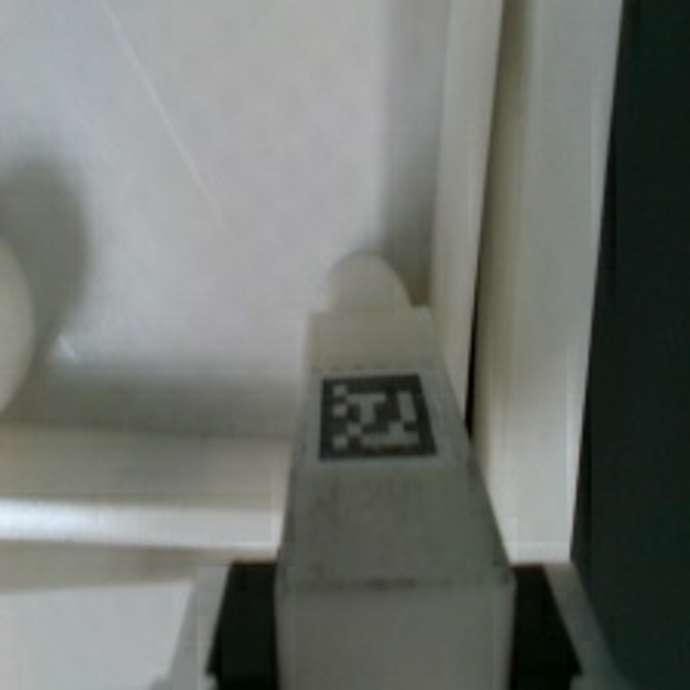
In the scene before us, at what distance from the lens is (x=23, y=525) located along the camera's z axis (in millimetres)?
134

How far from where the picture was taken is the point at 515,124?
113 mm

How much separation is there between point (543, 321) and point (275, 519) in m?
0.07

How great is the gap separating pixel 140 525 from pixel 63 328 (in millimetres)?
42

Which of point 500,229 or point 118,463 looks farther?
point 118,463

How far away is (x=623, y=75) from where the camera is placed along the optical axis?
0.14m

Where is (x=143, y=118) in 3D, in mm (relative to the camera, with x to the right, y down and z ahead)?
(-57, -34, 134)

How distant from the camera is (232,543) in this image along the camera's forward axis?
133 mm

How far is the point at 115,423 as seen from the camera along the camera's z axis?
0.491 feet

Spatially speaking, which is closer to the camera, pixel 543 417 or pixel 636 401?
pixel 543 417

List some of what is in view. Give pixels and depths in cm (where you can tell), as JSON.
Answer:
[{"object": "tabletop", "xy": [186, 340], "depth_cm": 14.6}, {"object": "leg", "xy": [377, 463]}]

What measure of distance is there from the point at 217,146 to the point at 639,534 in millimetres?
154

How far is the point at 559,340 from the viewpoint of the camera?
123mm

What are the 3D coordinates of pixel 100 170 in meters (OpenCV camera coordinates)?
(-0.069, -0.026, 0.136)

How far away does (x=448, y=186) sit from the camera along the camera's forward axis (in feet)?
0.45

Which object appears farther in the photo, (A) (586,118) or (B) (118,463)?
(B) (118,463)

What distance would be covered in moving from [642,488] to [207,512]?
140 mm

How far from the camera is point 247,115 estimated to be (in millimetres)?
135
